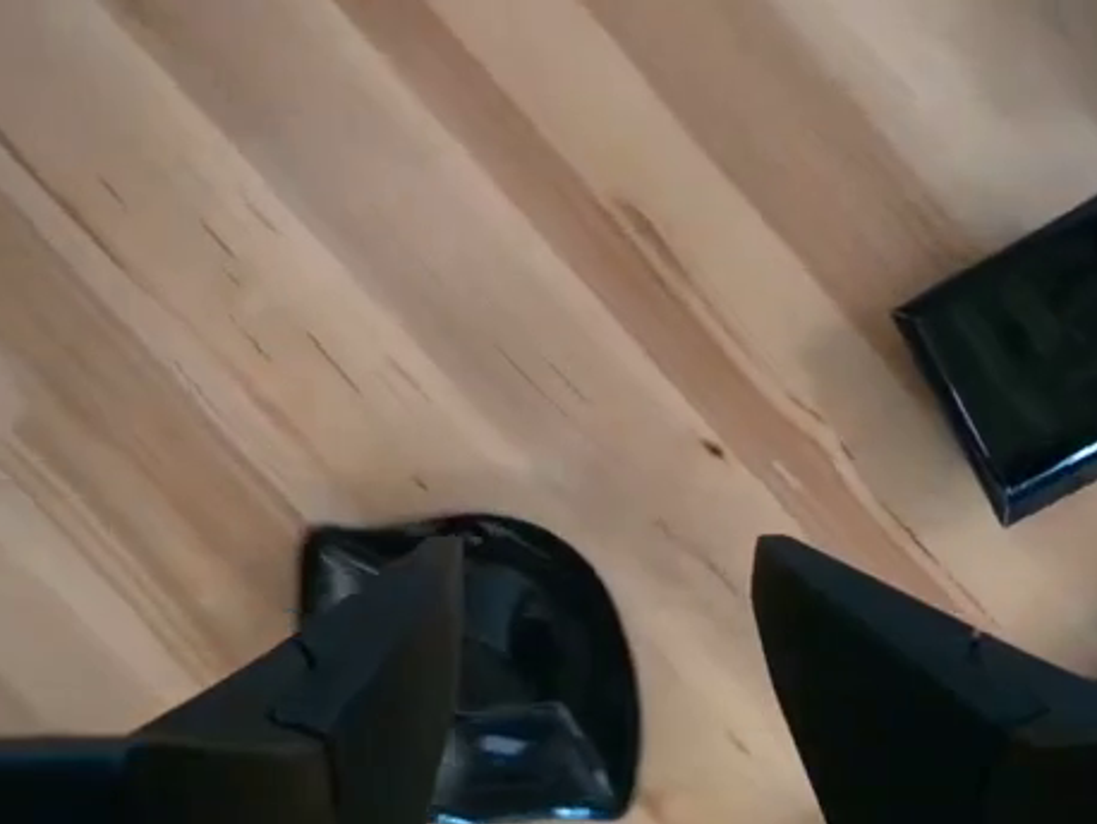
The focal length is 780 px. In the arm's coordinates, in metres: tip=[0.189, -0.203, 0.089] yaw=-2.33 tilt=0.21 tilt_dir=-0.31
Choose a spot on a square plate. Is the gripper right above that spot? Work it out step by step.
Square plate: pixel (1076, 341)
Going straight down, the gripper lands at: (619, 437)
Gap right in the picture ≈ 0.108 m
Gap up in the picture ≈ 0.027 m
Picture right, in the arm's axes = (cos(yaw), sin(yaw)) = (cos(-2.33), sin(-2.33)) = (-0.688, -0.725)
Picture up, in the arm's axes = (-sin(yaw), cos(yaw)) = (0.725, -0.688)
Move = gap right * picture right + gap up * picture up = 0.108 * (-0.688, -0.725) + 0.027 * (0.725, -0.688) = (-0.055, -0.097) m
Target = tip + move = (0.189, -0.203) + (-0.055, -0.097) = (0.134, -0.300) m
Length of the move = sqrt((-0.055)^2 + (-0.097)^2) = 0.112 m
Lined up (within 0.02 m)? 0.112 >= 0.02, so no
